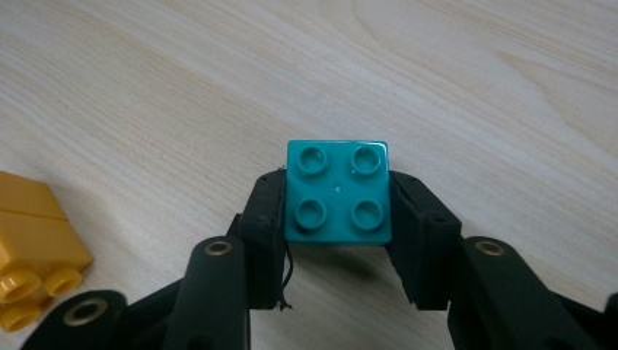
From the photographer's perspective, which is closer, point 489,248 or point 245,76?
point 489,248

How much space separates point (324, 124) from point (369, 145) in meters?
0.04

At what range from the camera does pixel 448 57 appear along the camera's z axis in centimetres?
13.0

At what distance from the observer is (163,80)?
0.13m

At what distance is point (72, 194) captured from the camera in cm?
12.1

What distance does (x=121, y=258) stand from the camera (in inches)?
4.48

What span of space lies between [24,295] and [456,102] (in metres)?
0.16

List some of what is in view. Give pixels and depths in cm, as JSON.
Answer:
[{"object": "wooden table", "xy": [146, 88], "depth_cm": 13.3}, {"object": "orange brick", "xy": [34, 253], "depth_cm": 9.1}, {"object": "teal brick", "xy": [337, 191], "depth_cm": 8.7}]

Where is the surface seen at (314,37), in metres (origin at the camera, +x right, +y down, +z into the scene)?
(0.002, -0.059, 0.136)

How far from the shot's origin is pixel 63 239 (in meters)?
0.11

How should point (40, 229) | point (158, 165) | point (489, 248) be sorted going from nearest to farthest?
1. point (489, 248)
2. point (40, 229)
3. point (158, 165)

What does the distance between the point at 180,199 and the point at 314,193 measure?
0.06m

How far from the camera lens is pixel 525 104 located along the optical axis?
4.83 inches

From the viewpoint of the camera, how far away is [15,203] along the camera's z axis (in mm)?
99

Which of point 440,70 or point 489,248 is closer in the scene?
point 489,248

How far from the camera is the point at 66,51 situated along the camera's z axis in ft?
0.46

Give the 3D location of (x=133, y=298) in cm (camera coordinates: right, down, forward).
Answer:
(-6.1, 4.3, 11.0)

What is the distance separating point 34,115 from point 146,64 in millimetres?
51
